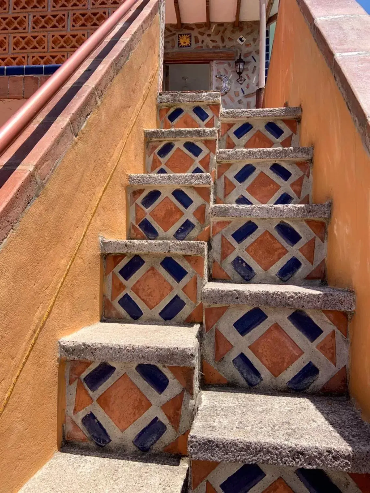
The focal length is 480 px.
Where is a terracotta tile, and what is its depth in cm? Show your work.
Position in the image: (124, 402)
Edge pixels: (118, 379), (130, 425)
Span in pixels = √((130 − 118)² + (425 − 379)²) = 48 px
Physical span ≈ 10.4 cm
Depth = focal length × physical span ÷ span in pixels = 480 × 10.4 ÷ 48 = 104.0 cm
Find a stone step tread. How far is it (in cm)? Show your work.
Position in the image: (279, 296)
Edge pixels: (202, 293), (354, 300)
Span in pixels = √((354 − 202)² + (300 − 293)²) = 152 px
Physical span ≈ 35.3 cm
Depth = focal length × physical span ÷ span in pixels = 480 × 35.3 ÷ 152 = 111.5 cm
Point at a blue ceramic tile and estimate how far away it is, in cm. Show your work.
Position in the image: (149, 435)
Edge pixels: (137, 447), (161, 422)
Span in pixels = √((161 − 137)² + (447 − 422)²) = 35 px
Physical span ≈ 7.5 cm
Depth = focal length × physical span ÷ span in pixels = 480 × 7.5 ÷ 35 = 102.9 cm
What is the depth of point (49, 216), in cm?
103.5
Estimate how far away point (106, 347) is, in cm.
104.9
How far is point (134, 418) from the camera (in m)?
1.042
